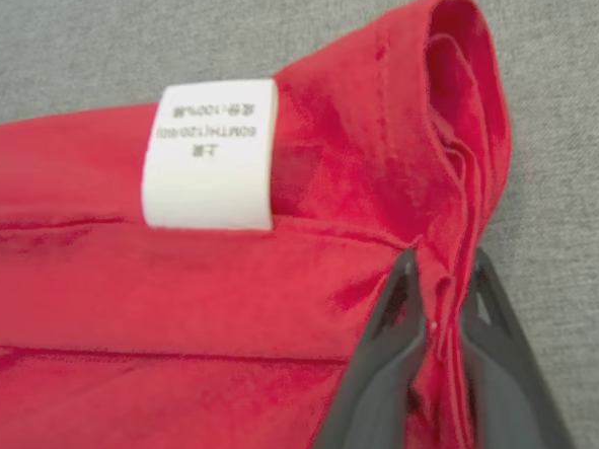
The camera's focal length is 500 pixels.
A string stretched from the spot at pixel [190, 157] to the spot at pixel [568, 245] would measure 8 centimeters.
The estimated depth of the spot at pixel [589, 314] from the camera is 10 centimeters.
The estimated depth of the spot at pixel [384, 344] from the camera is 8 centimeters.
In camera coordinates, the spot at pixel [190, 157] has a depth of 11 centimeters.
